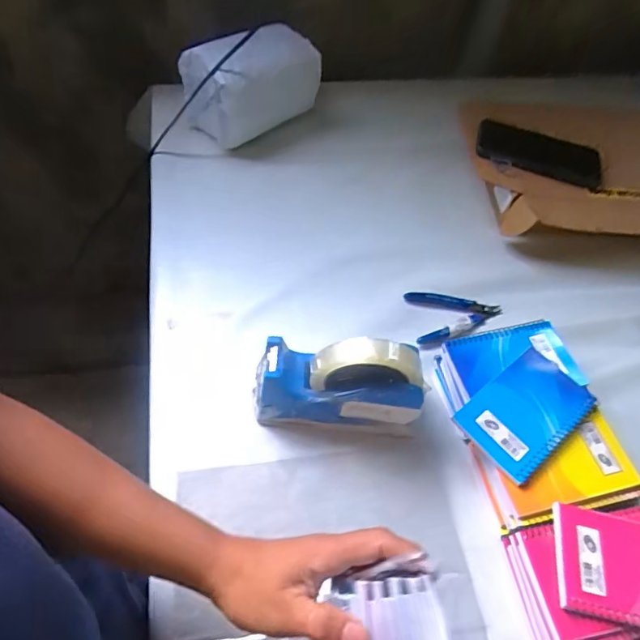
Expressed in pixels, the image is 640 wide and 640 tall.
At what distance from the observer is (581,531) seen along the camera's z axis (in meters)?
0.411

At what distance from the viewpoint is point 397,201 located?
2.207ft

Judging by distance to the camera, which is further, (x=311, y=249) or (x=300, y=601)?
(x=311, y=249)

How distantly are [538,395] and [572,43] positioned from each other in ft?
2.735

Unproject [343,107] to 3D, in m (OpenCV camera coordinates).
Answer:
(0.040, -0.366, 0.840)

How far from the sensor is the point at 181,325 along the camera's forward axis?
0.556 m

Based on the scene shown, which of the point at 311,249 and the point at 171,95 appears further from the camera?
the point at 171,95

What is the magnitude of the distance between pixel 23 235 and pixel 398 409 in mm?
1036

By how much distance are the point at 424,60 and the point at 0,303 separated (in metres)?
1.103

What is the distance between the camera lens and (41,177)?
1.034 m

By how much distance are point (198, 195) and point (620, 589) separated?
63.4cm

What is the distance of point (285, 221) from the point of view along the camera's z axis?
0.645 metres

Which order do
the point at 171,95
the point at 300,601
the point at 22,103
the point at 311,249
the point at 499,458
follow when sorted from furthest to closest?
the point at 22,103 > the point at 171,95 > the point at 311,249 > the point at 499,458 > the point at 300,601

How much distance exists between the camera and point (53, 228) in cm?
111.3

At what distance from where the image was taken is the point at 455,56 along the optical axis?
929mm

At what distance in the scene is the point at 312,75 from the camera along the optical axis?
70.5 cm

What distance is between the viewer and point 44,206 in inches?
42.47

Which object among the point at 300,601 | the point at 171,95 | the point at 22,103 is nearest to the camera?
the point at 300,601

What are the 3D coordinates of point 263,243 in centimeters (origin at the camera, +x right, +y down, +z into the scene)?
(-7.2, -9.8, 62.8)

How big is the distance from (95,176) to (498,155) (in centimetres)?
81.0

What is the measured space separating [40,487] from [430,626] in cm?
25.0

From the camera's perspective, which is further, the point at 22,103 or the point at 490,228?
the point at 22,103

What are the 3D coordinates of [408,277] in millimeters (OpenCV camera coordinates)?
(111, -53, 611)
